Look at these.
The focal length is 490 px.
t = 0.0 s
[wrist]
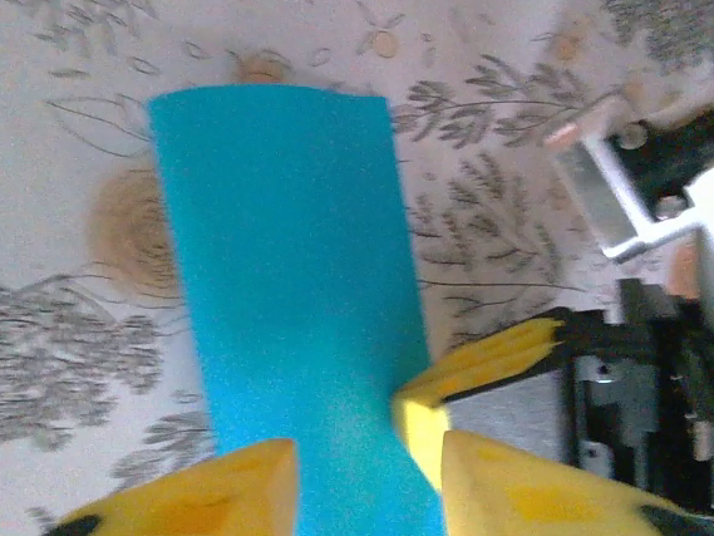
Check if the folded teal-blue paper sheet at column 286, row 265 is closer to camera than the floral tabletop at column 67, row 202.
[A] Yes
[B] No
[B]
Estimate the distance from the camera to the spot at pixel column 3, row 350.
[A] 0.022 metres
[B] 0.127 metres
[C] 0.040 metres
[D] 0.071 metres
[B]
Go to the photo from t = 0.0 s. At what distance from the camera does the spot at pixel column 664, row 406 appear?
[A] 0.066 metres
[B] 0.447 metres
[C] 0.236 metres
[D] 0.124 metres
[D]
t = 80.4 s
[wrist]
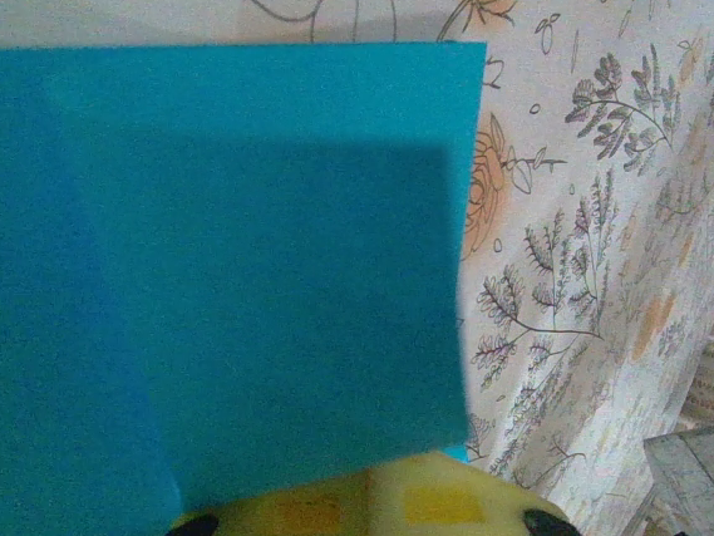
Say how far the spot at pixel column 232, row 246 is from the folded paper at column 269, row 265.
0.006 metres
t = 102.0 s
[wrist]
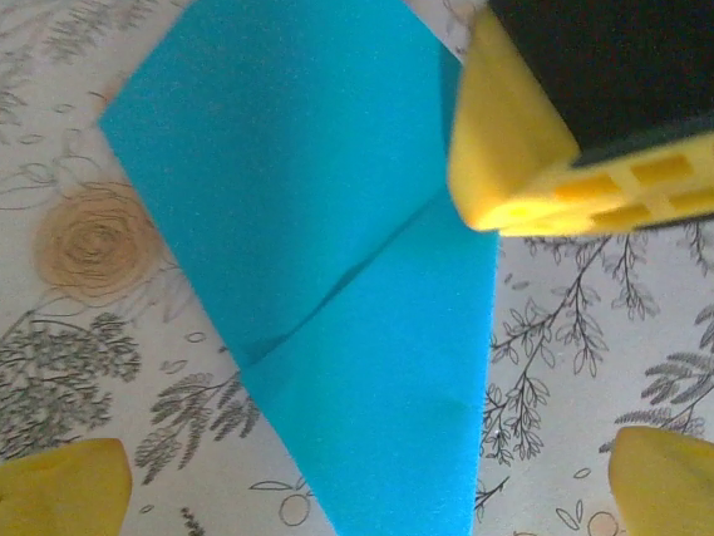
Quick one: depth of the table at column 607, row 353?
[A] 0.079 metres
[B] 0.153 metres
[B]
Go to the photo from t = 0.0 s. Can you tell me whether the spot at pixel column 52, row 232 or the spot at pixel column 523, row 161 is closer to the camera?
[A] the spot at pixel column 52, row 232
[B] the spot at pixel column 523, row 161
[A]
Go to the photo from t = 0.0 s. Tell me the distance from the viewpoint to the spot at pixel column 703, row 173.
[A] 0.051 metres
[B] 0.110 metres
[B]
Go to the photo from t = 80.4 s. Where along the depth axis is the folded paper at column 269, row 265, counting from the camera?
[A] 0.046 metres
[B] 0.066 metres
[B]
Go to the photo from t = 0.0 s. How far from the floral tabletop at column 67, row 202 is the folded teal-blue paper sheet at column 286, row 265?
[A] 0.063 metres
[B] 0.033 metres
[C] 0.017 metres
[A]
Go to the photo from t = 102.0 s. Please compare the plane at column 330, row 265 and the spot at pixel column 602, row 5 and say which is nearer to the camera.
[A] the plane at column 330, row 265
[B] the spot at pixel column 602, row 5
[B]
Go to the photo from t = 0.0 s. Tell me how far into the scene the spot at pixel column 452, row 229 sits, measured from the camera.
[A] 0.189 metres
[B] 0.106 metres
[A]
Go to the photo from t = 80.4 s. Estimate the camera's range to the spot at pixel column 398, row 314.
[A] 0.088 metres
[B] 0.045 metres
[A]
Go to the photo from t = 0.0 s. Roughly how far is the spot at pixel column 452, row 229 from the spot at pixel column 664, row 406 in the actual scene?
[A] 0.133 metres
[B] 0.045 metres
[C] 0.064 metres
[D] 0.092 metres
[D]
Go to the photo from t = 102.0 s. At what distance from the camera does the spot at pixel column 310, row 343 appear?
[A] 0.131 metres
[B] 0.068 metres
[A]
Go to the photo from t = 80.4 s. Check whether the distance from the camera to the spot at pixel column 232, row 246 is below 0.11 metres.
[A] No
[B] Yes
[B]
